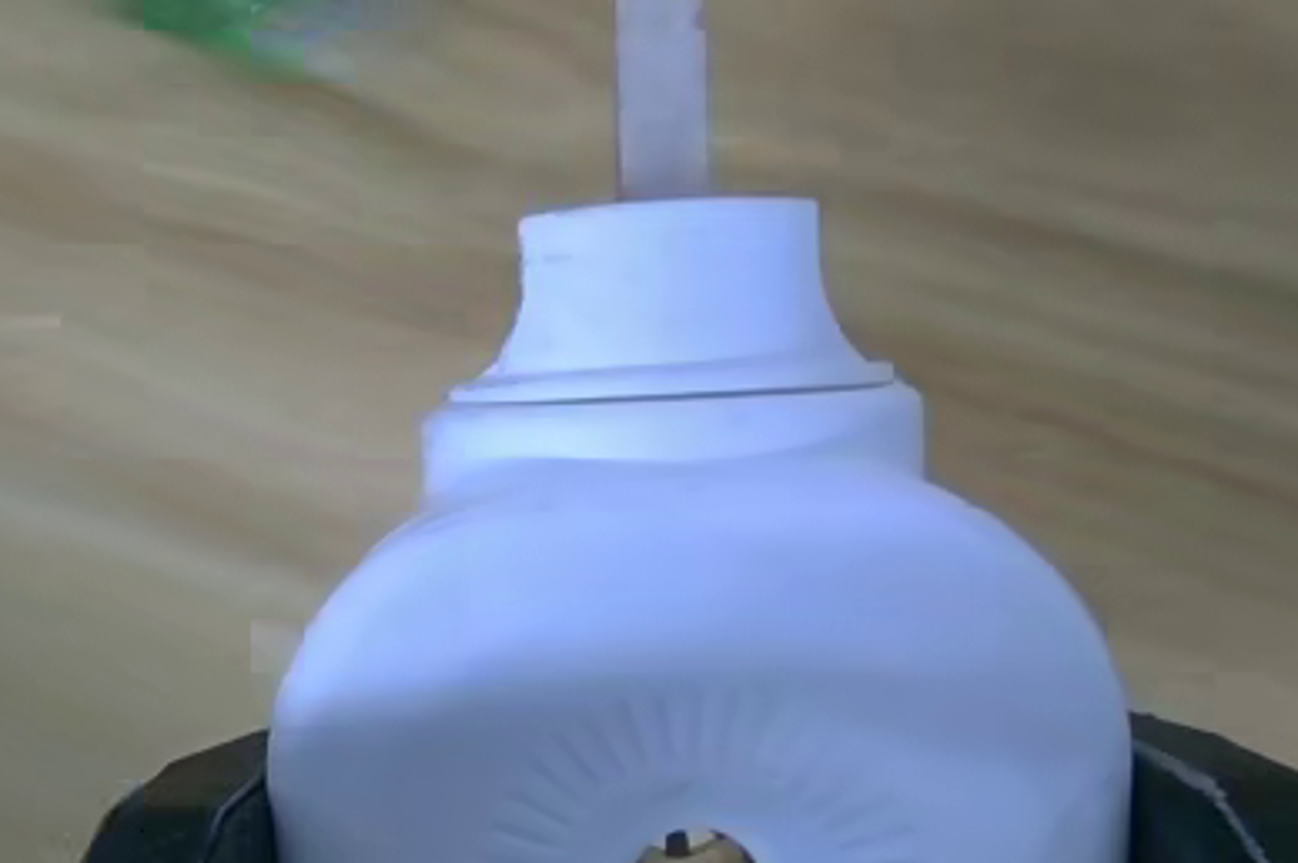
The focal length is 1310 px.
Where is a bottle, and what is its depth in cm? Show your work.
Pixel: (700, 750)
Opposite edges: (309, 628), (1095, 628)
Size in pixels = 1095 - 309 = 786 px
Physical size ~ 5.0 cm
Depth = focal length * physical size / size in pixels = 1310 * 5.0 / 786 = 8.3 cm
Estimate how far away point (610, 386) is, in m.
0.085
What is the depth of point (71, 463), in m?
0.199
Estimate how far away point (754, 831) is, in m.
0.083
